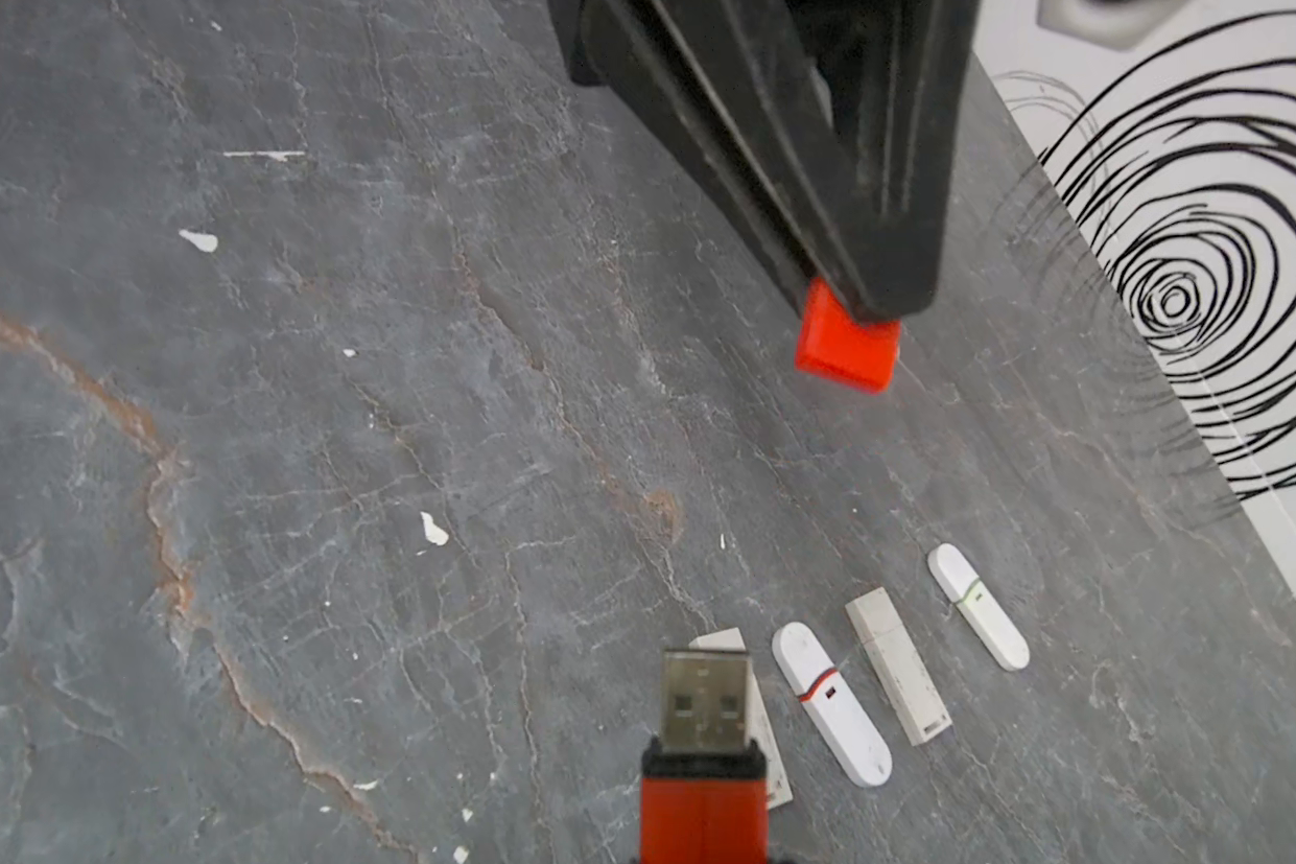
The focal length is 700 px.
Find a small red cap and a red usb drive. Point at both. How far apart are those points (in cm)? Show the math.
Small red cap: at (847, 352), depth: about 12.3 cm
Red usb drive: at (701, 761), depth: about 9.2 cm
Difference across the image: about 6.2 cm
Depth difference = 12.3 - 9.2 = 3.1 cm
Distance = sqrt(difference across the image^2 + depth difference^2) = sqrt(6.2^2 + 3.1^2) = 6.9 cm
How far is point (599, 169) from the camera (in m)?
0.327
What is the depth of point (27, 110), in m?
0.220
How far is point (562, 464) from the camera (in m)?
0.253
